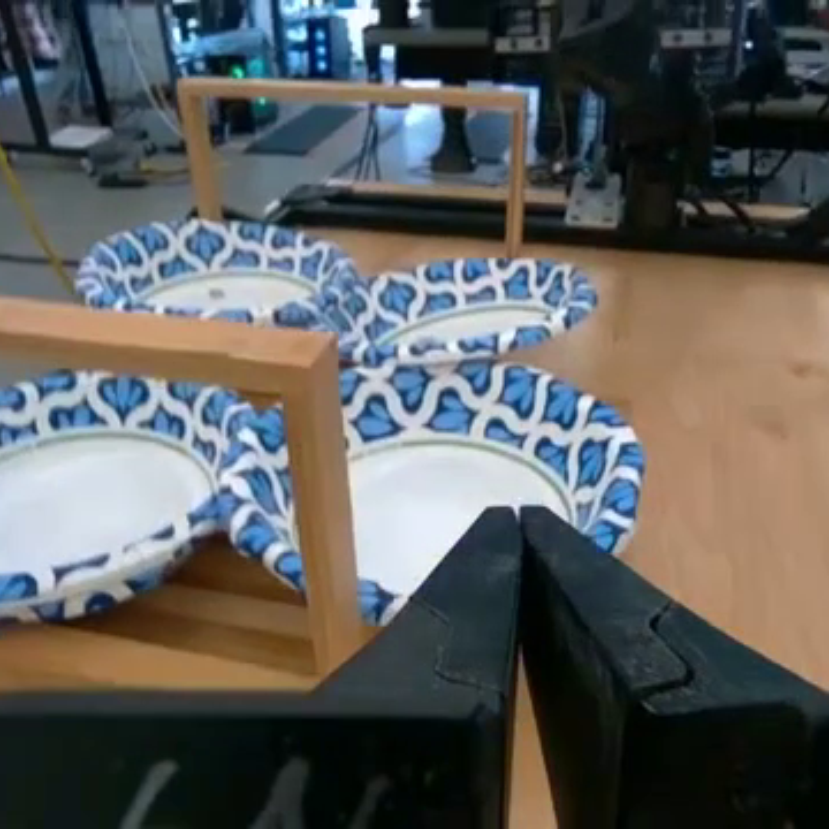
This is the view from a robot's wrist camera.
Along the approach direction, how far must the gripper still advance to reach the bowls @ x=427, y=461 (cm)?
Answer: 26.2
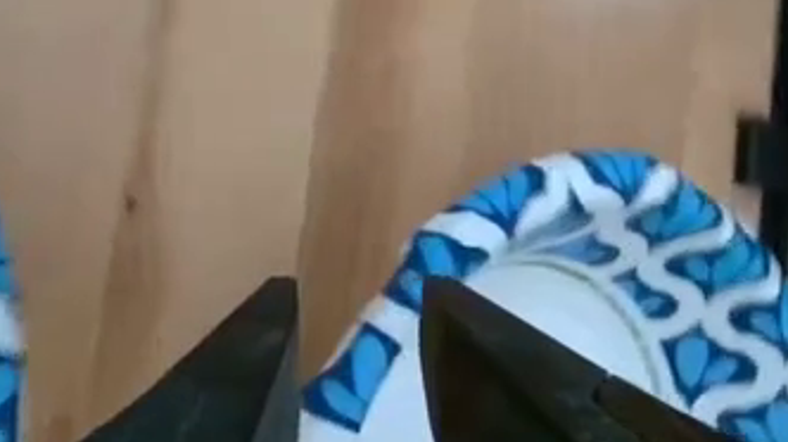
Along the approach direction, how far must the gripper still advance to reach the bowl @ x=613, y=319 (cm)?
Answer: 10.8
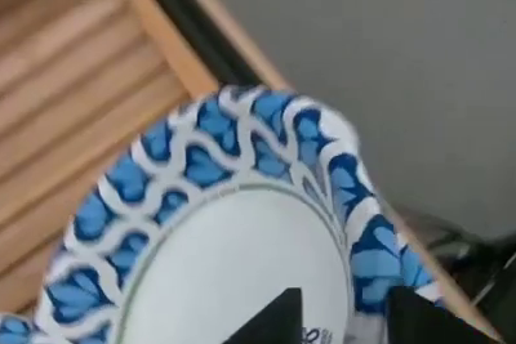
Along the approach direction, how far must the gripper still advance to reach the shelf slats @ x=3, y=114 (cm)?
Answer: 18.6
